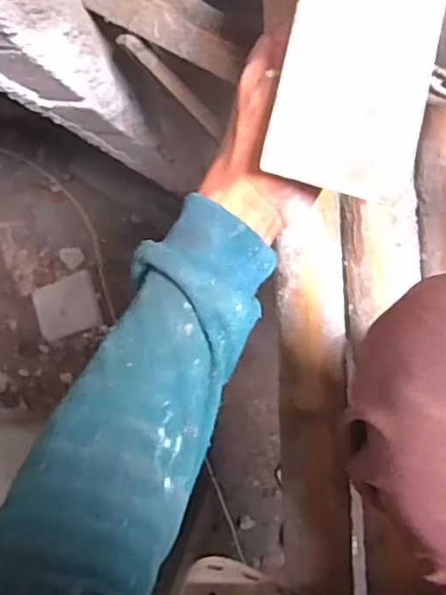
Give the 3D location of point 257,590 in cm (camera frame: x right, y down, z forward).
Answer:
(3.5, 28.2, 61.9)

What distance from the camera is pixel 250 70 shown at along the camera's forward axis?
0.299 metres

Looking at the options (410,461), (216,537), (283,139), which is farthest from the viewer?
(216,537)

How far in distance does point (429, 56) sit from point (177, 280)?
167 millimetres

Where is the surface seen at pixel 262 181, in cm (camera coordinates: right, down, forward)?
(2.0, -5.9, 30.3)

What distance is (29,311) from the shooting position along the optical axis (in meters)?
2.058

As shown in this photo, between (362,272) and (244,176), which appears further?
(362,272)

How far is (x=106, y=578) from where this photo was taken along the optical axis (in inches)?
11.38

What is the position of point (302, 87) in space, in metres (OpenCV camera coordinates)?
(0.037, -0.099, 0.277)

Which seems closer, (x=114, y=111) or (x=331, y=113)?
(x=331, y=113)

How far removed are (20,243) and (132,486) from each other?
6.139 feet

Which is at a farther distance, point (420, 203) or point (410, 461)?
point (420, 203)

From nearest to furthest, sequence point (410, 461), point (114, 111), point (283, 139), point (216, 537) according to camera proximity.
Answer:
1. point (410, 461)
2. point (283, 139)
3. point (216, 537)
4. point (114, 111)

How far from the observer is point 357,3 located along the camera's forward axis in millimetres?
274

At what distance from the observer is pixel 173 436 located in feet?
1.012

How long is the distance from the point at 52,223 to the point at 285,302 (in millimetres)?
1590

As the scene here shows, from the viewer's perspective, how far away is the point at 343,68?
0.920ft

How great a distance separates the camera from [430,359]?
222mm

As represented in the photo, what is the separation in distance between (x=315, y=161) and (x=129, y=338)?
0.127 meters

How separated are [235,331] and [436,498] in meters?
0.140

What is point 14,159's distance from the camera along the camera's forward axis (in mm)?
2005

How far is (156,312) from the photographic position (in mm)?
310

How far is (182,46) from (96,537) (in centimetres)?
57.5
